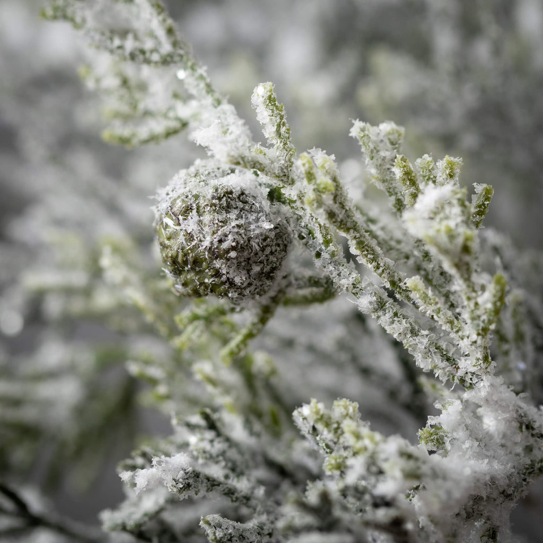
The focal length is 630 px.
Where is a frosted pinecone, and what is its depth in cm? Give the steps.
Position in the image: (221, 232)
Edge pixels: (180, 172), (261, 294)
Size in the image = √((261 - 180)² + (294 - 172)²) = 146 px
True size ≈ 1.2 cm
Distance from the camera = focal length × true size / size in the image = 630 × 1.2 / 146 = 5.2 cm
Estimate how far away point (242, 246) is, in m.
0.053
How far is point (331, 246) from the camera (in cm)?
5.4
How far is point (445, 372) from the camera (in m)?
0.055
